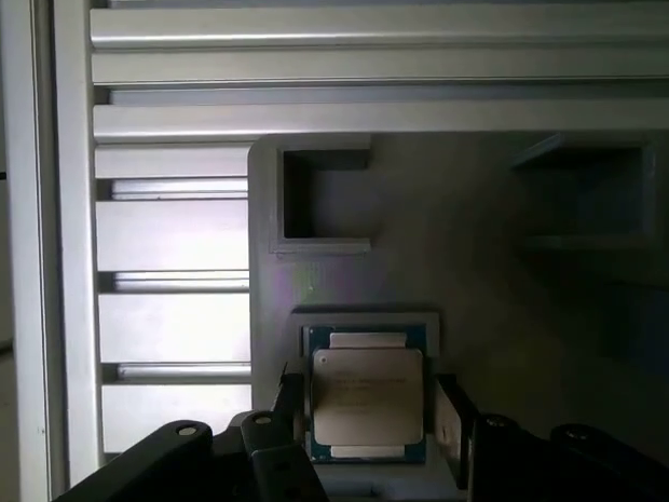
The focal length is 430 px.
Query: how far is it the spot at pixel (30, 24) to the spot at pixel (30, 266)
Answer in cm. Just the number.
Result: 10.1
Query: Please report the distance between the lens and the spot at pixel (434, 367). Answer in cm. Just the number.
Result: 17.2
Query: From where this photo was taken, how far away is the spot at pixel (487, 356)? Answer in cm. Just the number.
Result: 17.5
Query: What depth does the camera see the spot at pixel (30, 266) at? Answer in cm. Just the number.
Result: 18.0
